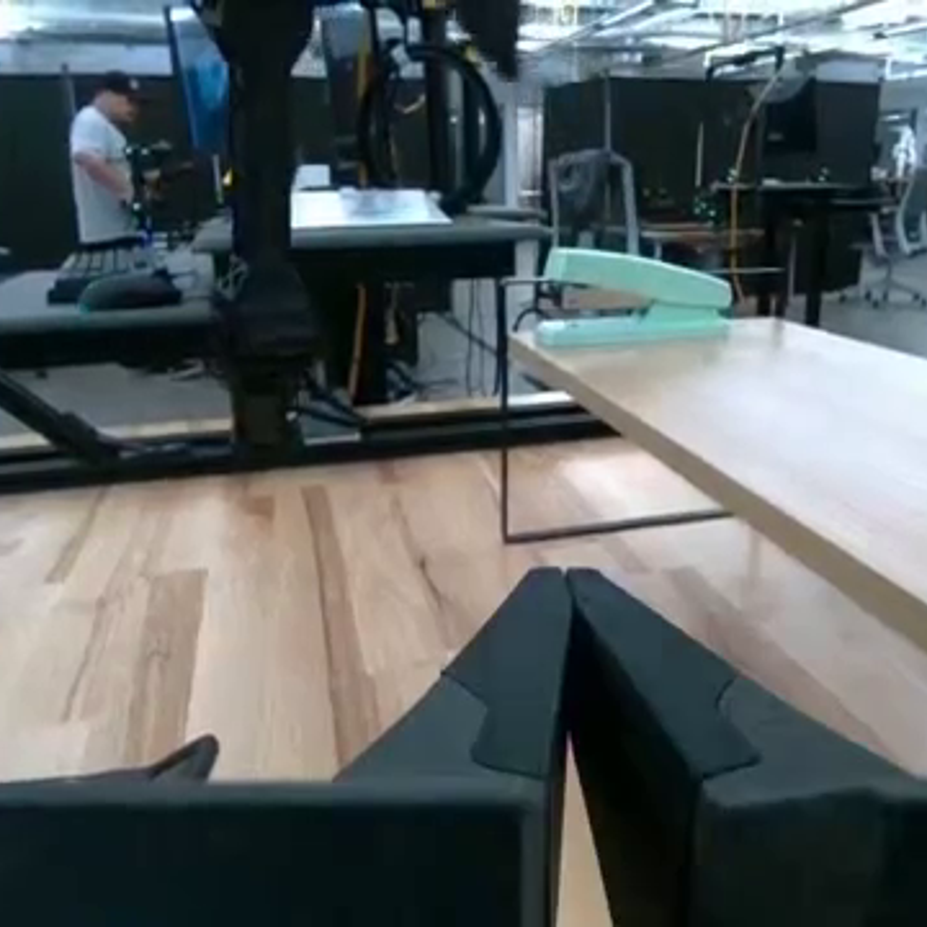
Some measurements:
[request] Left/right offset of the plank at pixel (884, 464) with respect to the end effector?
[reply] 12.9 centimetres to the right, more or less.
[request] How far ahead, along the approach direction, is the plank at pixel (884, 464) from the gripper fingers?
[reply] Still 18.2 centimetres.
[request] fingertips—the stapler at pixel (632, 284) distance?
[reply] approx 43.4 centimetres
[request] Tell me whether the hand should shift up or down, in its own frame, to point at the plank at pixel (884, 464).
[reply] Go down.
